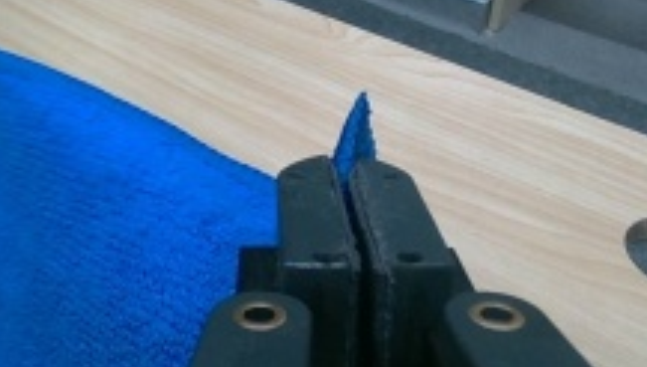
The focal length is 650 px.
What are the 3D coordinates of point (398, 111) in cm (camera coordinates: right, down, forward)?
(4.7, -4.6, 41.5)

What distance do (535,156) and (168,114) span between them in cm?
22.5

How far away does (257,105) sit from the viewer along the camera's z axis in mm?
417

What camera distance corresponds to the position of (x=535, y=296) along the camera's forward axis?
31.3 cm

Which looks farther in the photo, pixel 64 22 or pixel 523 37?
pixel 523 37

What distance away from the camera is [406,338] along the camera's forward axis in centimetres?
7.7

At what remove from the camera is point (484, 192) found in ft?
1.192

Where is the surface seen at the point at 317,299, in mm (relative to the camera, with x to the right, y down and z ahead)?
(-1, 14, 78)

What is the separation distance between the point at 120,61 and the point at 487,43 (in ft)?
4.081

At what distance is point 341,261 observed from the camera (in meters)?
0.079

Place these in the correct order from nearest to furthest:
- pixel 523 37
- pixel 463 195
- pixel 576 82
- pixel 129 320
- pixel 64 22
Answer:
pixel 129 320, pixel 463 195, pixel 64 22, pixel 576 82, pixel 523 37

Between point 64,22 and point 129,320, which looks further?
point 64,22

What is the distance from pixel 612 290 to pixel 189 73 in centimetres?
29.3

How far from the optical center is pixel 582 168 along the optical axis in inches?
14.93

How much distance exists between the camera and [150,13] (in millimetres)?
503

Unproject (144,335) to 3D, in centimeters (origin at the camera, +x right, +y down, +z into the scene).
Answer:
(-3.6, 3.0, 12.8)

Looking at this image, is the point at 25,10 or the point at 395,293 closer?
the point at 395,293

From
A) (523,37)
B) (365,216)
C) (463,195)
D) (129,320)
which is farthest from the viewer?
(523,37)

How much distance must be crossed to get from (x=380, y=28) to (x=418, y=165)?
1.275 meters

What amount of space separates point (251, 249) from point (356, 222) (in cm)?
1.5

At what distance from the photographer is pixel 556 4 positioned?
168.4cm

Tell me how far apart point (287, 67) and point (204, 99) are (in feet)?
0.215

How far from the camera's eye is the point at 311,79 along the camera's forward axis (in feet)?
1.443
